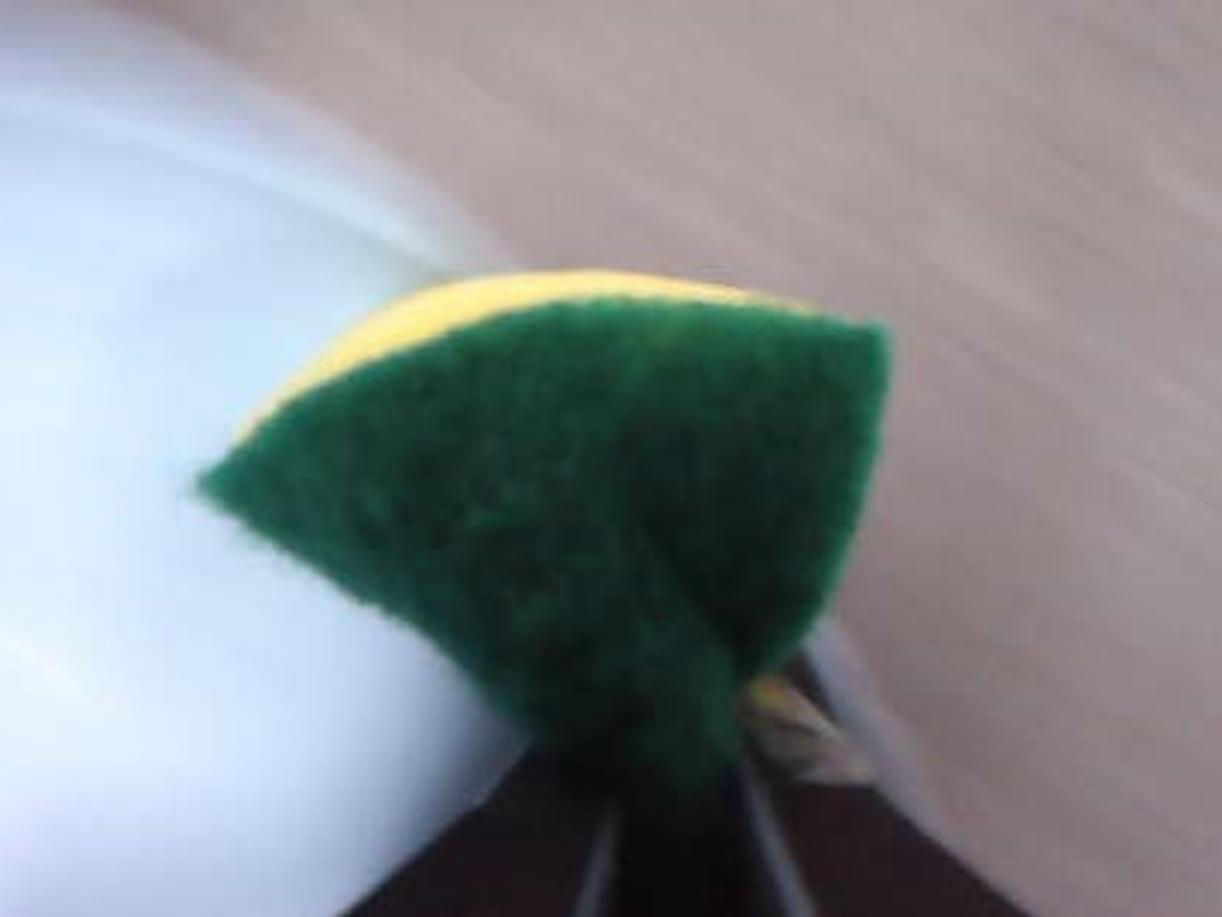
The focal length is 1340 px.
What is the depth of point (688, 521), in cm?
11.0
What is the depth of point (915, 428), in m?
0.365
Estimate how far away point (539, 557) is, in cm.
10.4
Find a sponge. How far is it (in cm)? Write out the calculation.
Position in the image: (590, 476)
Edge pixels: (444, 648), (716, 288)
Size in the image = √((716 − 444)² + (648 − 288)²) = 451 px
Real size ≈ 3.7 cm
Depth = focal length × real size / size in the image = 1340 × 3.7 / 451 = 11.0 cm
